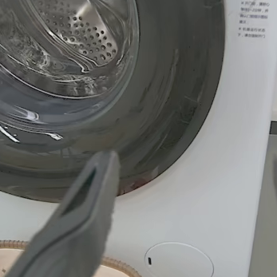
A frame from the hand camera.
The straight-line distance between the surface at (248, 14) and the door @ (191, 17) is 6.5 cm.
Of the surface at (153, 188) and the door @ (191, 17), the camera is farther from the surface at (153, 188).
Along the camera's viewing axis, the surface at (41, 21) is 52.9 cm out.
